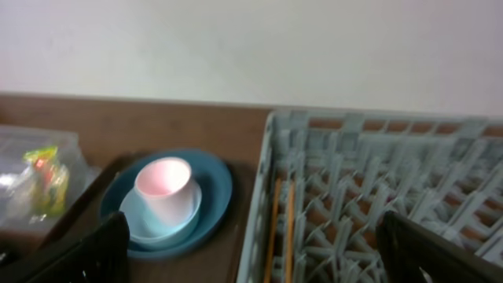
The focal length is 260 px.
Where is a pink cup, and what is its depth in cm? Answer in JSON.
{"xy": [165, 185], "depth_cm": 38.9}
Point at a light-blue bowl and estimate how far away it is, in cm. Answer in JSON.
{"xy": [142, 218], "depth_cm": 39.9}
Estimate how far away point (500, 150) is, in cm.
42.7
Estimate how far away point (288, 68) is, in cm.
59.0
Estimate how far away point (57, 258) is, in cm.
6.2
